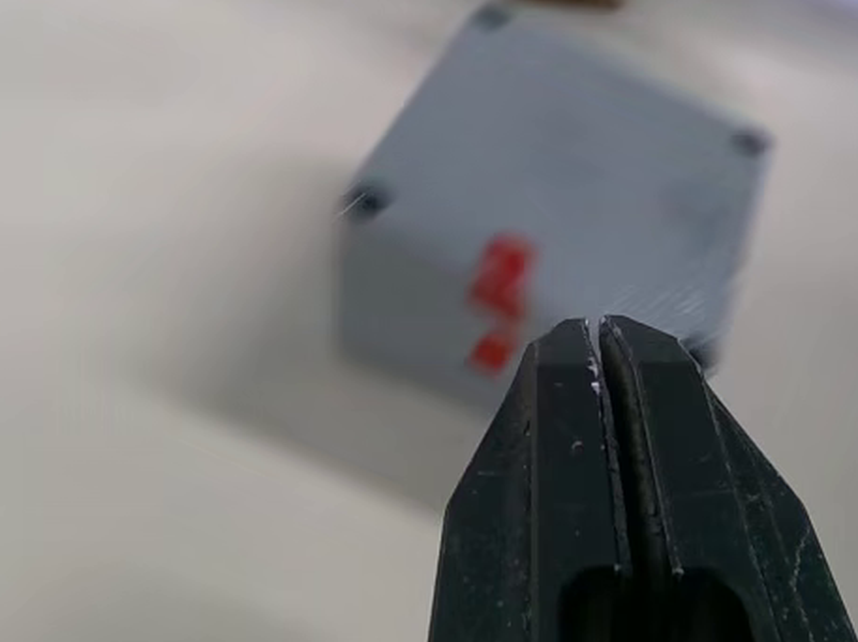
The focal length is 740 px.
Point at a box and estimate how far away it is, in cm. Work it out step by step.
Location: (554, 220)
Edge pixels: (372, 154), (731, 298)
Span in pixels = sqrt((731 - 372)^2 + (298 - 154)^2) = 387 px
True span: about 7.2 cm
Depth = focal length * true span / span in pixels = 740 * 7.2 / 387 = 13.8 cm
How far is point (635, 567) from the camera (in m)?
0.062
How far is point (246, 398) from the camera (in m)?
0.154
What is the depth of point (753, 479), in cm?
6.6
